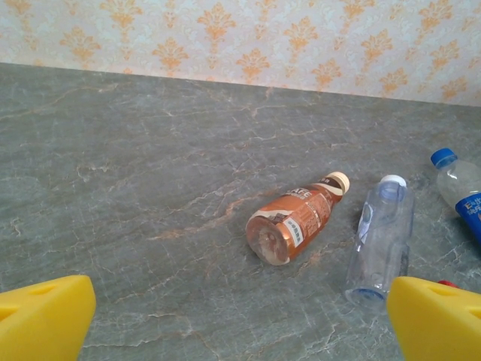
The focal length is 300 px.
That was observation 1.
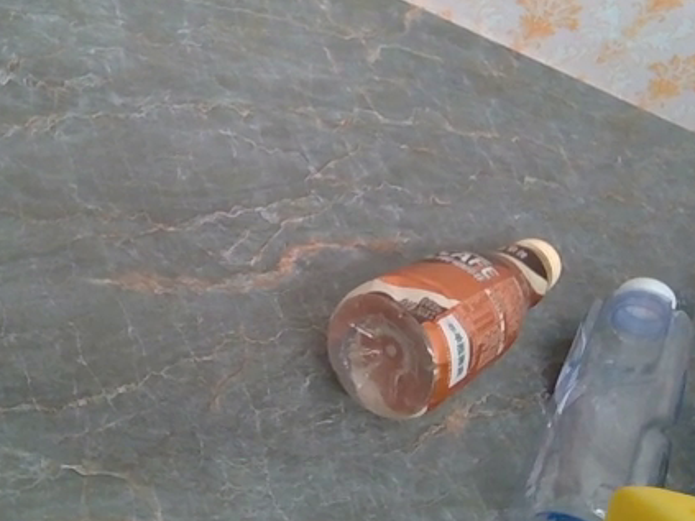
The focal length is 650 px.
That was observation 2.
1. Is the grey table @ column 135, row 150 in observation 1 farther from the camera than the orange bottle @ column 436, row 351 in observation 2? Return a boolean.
True
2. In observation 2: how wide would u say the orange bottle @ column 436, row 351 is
About 5 cm
